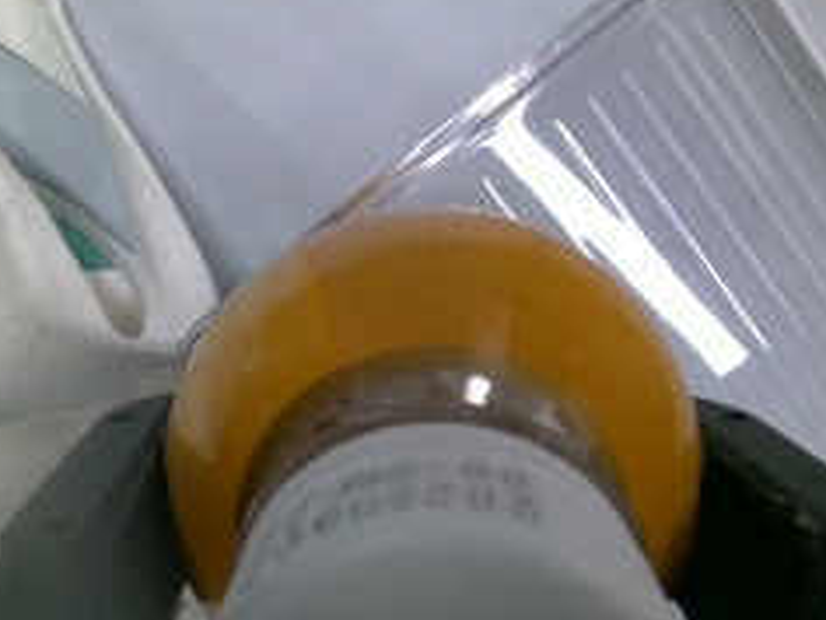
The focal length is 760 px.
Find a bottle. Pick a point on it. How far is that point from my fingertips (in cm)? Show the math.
Where the fingertips would meet: pixel (408, 443), depth: about 11.2 cm
Bottle: pixel (435, 446), depth: about 6.5 cm
Ahead = object depth - fingertip depth = 6.5 - 11.2 = -4.7 cm
Right of the fingertips: about -0.1 cm
Down from the fingertips: about -0.2 cm
Distance = sqrt(ahead^2 + right^2 + down^2) = sqrt((-4.7)^2 + (-0.1)^2 + (-0.2)^2) = 4.7 cm
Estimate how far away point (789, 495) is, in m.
0.079
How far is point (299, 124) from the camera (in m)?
0.199
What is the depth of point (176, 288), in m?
0.170
